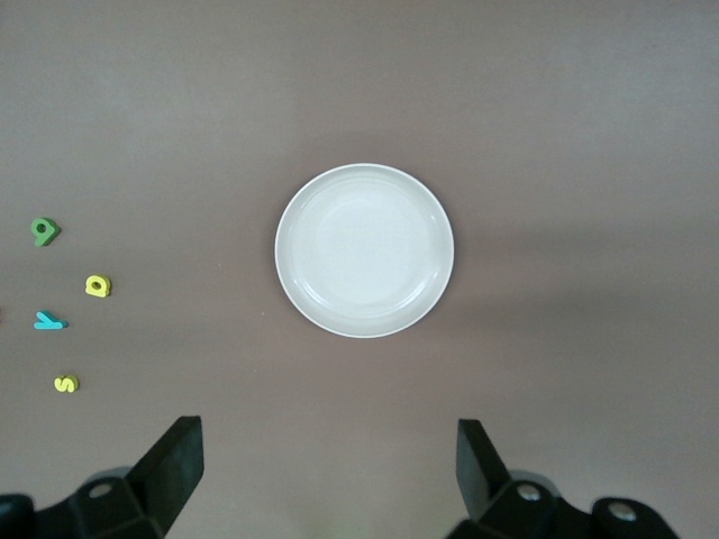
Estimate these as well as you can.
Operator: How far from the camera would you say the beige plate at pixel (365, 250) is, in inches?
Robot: Its depth is about 19.7 inches.
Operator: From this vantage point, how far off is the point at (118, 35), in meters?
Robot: 0.451 meters.
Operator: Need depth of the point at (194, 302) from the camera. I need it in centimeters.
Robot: Roughly 52.6 centimeters.
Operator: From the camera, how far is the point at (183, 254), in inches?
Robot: Approximately 20.1 inches.
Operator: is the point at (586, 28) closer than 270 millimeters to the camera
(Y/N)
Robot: N
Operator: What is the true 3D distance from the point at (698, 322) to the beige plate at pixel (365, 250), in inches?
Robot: My estimate is 16.1 inches.
